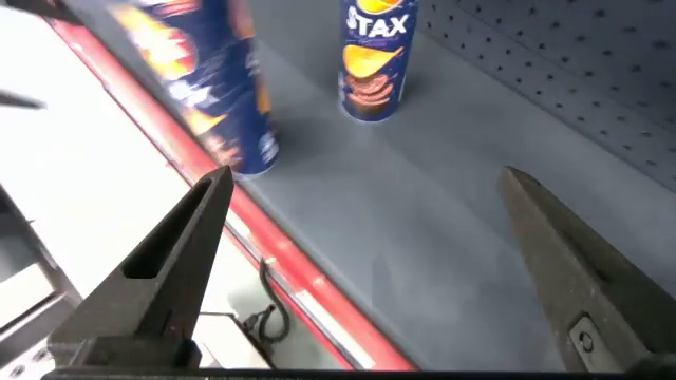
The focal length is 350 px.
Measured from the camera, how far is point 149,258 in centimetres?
8.6

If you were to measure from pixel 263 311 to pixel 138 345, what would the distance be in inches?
45.54

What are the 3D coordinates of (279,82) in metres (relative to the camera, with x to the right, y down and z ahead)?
(-0.068, -0.125, 0.403)

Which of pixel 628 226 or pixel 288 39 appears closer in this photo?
pixel 628 226

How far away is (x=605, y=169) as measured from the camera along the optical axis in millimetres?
354

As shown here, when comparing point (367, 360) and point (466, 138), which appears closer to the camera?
point (367, 360)

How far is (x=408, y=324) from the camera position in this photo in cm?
28.1

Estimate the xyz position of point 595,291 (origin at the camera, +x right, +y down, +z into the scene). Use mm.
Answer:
(56, 22, 77)

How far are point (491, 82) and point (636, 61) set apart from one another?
13.1cm

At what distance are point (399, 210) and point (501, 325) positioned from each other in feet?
0.409

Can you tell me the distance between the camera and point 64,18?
0.455 meters

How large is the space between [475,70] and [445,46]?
0.154ft

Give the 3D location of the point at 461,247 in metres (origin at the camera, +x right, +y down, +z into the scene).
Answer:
(0.109, 0.050, 0.312)

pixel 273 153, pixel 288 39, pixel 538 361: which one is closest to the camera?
pixel 538 361

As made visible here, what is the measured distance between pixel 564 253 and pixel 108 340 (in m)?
0.103

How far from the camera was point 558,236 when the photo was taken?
91 mm

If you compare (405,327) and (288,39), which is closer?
(405,327)

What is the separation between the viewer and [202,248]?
0.099 meters

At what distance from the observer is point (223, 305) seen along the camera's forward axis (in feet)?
3.833

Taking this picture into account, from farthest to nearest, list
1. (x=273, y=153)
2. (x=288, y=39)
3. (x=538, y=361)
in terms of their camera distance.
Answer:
1. (x=288, y=39)
2. (x=273, y=153)
3. (x=538, y=361)

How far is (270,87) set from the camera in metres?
0.400

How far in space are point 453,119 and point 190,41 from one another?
0.912 ft

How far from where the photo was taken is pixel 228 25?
0.196m
